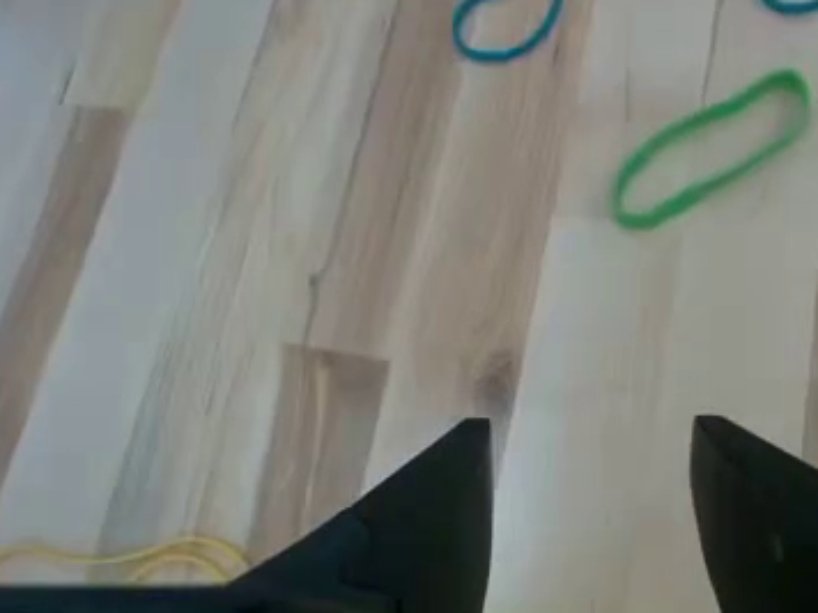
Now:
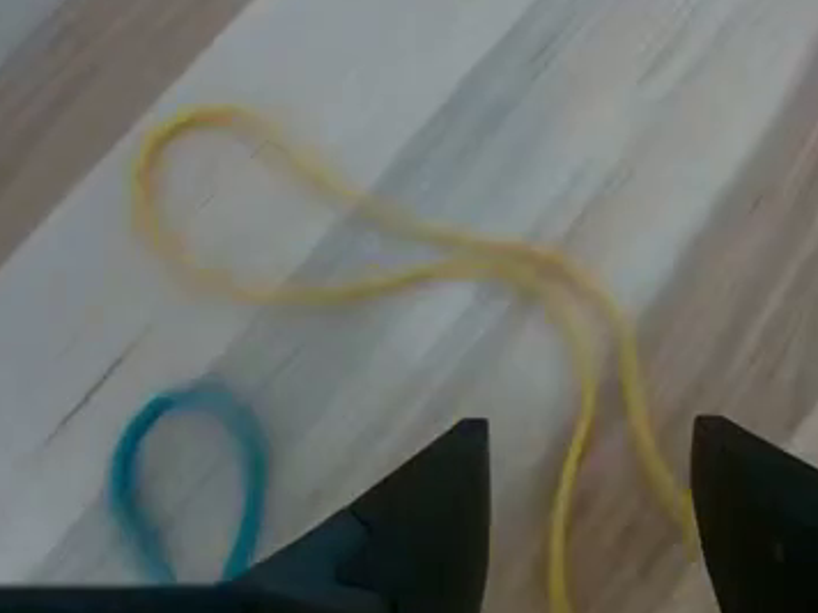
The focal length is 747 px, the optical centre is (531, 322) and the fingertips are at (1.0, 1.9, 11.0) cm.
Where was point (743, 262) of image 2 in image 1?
[286, 488]
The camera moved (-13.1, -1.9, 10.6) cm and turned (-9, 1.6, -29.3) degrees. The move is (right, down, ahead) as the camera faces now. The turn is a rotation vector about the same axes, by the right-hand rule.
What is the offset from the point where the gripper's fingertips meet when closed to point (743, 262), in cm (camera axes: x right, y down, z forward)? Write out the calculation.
Same point in image 1: (286, 488)
Lens distortion: small
Corrected for the turn = (286, 488) rotated by (9, -1.6, 29.3) degrees = (245, 229)
Parallax in x = 245 - 743 = -498 px
Pixels from centre = 245 - 531 = -286 px
Depth = (focal length * move right - pixels from centre * move ahead) / parallax = (747 * (-13.1) - (-286) * 10.6) / (-498) = (-9785.7 - (-3031.6)) / (-498) = -6754.1 / (-498) = 13.6 cm
Right of the camera = (x - centre x) * depth / focal length = (743 - 531) * 13.6 / 747 = 3.9 cm
Down from the camera = (y - centre y) * depth / focal length = (262 - 322) * 13.6 / 747 = -1.1 cm
From the fingertips = (right, down, depth) - fingertips = (3.9, -1.1, 13.6) - (1.0, 1.9, 11.0) = (2.9, -3.0, 2.6) cm
Between the fingers? no
